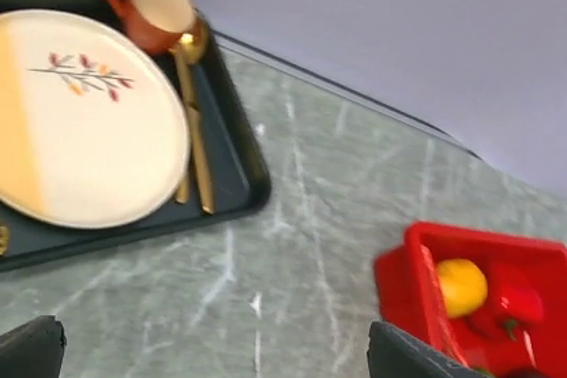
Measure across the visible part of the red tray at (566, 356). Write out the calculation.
True size ≈ 16.8 cm
Edge pixels: (486, 366), (544, 241)
Size in pixels = √((544 − 486)² + (366 − 241)²) = 138 px
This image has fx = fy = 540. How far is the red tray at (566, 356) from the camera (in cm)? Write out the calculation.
Distance from the camera = focal length × true size ÷ size in pixels = 540 × 16.8 ÷ 138 = 65.7 cm
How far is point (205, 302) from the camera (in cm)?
48.1
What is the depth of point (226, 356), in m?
0.476
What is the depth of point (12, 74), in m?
0.443
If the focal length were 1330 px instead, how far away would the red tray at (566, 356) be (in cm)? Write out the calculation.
Distance from the camera = focal length × true size ÷ size in pixels = 1330 × 16.8 ÷ 138 = 161.9 cm
